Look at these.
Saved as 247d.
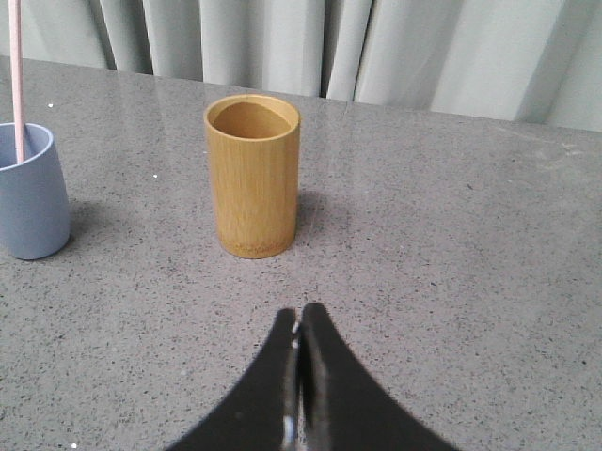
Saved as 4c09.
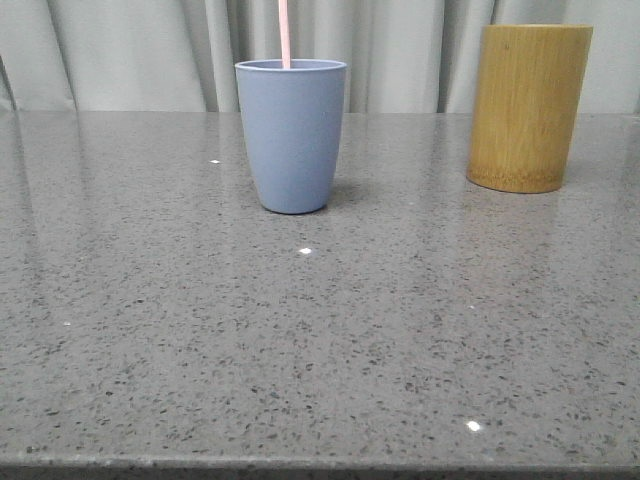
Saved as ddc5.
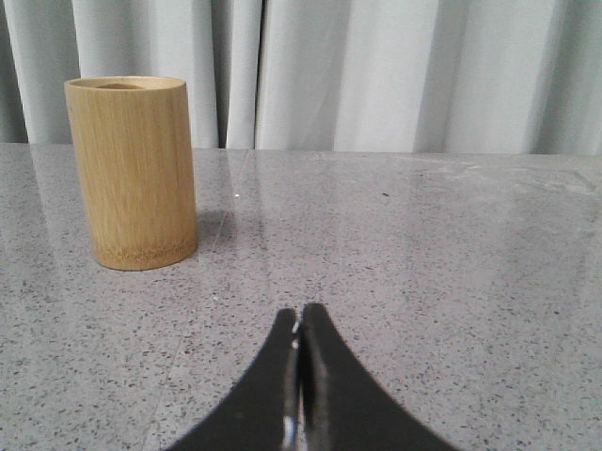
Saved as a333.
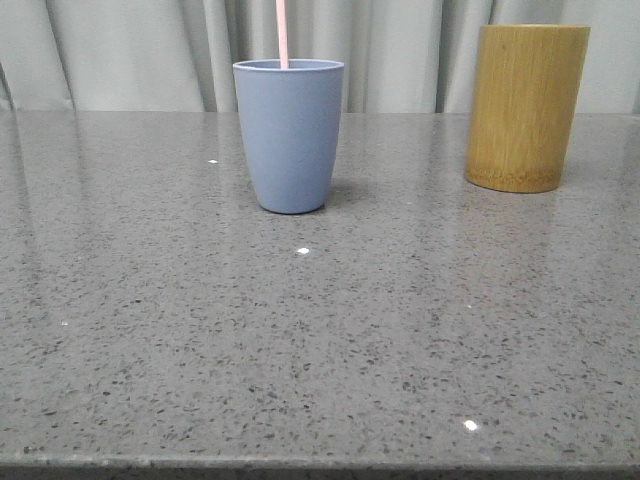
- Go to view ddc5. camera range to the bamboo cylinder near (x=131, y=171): 309 mm
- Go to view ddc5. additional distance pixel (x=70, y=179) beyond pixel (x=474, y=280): 189 mm
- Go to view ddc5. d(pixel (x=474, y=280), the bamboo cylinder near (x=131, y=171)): 252 mm
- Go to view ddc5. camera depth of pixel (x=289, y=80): 647 mm
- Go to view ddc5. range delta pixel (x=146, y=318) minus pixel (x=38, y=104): -382 mm
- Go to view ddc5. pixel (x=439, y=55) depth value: 639 mm
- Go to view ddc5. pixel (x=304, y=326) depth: 99 mm
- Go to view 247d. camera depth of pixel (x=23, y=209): 376 mm
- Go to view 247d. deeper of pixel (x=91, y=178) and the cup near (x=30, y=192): pixel (x=91, y=178)
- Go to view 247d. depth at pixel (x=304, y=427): 95 mm
